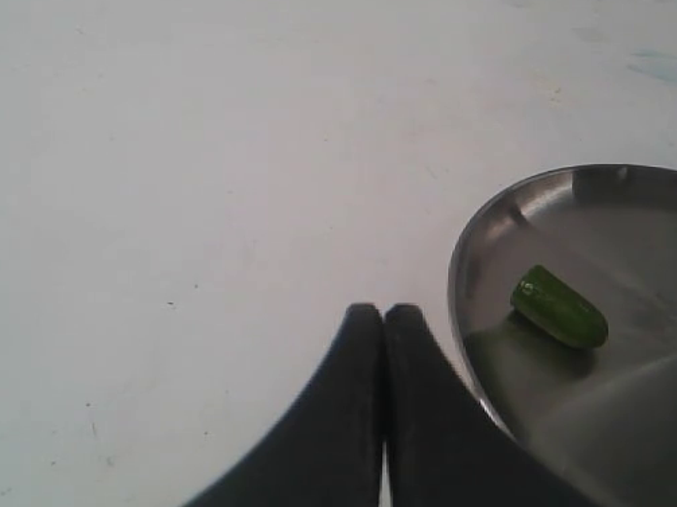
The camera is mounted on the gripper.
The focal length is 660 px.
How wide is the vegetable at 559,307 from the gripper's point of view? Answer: roughly 2.4 cm
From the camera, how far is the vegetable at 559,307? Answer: roughly 31.3 cm
